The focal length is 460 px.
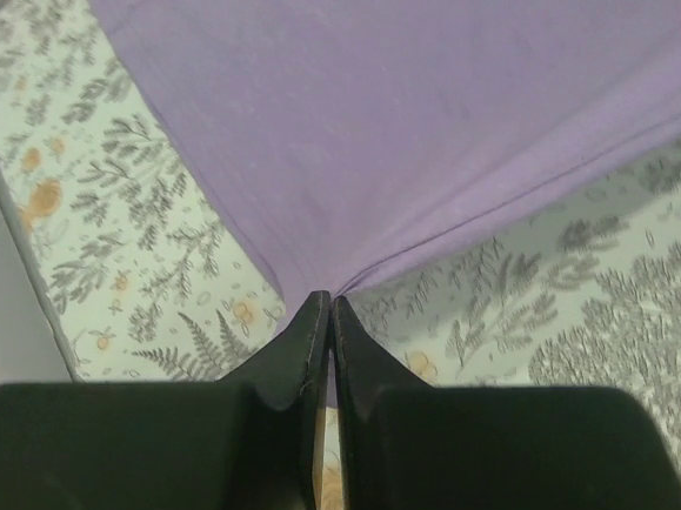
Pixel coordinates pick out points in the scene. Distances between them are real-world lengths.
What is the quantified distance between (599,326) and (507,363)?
4.6 centimetres

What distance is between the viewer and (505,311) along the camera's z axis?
23.4 cm

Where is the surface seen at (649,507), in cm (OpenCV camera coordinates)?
(1.9, 1.5, 2.8)

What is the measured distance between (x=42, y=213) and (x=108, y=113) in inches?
3.54

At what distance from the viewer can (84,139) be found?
0.336 meters

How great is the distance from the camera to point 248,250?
279 millimetres

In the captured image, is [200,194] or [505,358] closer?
[505,358]

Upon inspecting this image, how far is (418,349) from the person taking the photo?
0.244m

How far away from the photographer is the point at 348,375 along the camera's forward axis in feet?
0.270

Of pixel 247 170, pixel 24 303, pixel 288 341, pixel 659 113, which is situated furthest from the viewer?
pixel 24 303

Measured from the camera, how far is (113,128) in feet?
1.076

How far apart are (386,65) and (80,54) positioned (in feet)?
0.820

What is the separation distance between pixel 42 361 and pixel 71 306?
51 mm

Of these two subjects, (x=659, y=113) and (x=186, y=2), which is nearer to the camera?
(x=659, y=113)

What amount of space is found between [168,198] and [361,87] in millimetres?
146

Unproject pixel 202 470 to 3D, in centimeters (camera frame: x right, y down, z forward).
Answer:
(-0.9, 1.4, 2.9)

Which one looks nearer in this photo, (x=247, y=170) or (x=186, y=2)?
(x=247, y=170)

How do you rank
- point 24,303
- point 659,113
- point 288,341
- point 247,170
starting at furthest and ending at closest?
1. point 24,303
2. point 247,170
3. point 659,113
4. point 288,341

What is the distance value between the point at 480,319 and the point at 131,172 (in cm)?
24.9

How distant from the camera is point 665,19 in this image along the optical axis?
0.218m

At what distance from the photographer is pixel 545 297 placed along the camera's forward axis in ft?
0.750

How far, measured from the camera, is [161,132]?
12.35 inches

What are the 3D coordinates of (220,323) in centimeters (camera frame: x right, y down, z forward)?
(-7.3, 4.2, 28.1)
